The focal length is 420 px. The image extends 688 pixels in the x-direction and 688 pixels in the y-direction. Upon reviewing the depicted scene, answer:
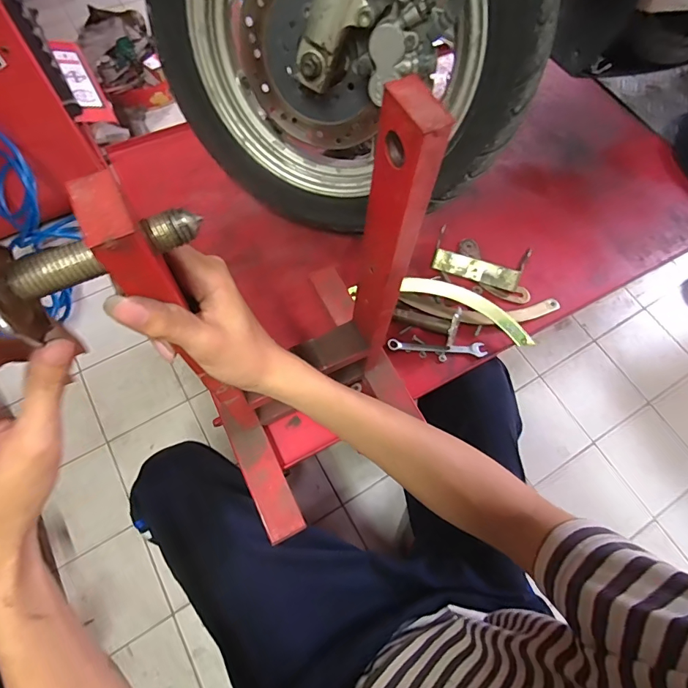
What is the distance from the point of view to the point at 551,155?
2.405ft

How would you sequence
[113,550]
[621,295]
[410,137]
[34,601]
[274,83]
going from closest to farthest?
[410,137]
[34,601]
[274,83]
[113,550]
[621,295]

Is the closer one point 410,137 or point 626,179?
point 410,137

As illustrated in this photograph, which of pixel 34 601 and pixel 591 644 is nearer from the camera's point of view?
pixel 34 601

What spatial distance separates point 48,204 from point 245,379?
3.923 feet

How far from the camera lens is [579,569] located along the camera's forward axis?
11.19 inches

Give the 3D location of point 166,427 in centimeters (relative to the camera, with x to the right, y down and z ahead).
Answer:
(-42.5, 19.9, 100.0)

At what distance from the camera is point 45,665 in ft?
0.787

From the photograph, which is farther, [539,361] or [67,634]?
[539,361]

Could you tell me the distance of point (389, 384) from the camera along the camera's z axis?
51.6 centimetres

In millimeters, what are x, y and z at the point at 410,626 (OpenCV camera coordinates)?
(80, 341, 505)

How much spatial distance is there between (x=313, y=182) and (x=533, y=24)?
29.6cm

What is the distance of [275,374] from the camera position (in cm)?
29.6

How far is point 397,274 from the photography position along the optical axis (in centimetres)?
32.7

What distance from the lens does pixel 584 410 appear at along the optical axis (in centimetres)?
107.4

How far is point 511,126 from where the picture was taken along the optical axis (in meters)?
0.465

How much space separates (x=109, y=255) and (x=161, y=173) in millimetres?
629

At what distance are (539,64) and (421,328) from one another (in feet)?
1.035

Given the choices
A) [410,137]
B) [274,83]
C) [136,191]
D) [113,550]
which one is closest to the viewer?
[410,137]

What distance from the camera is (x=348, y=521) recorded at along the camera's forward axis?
952mm

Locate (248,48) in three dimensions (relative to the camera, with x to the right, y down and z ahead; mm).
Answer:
(-106, -328, 464)

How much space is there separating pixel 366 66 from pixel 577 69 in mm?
314

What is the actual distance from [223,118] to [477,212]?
0.419 m
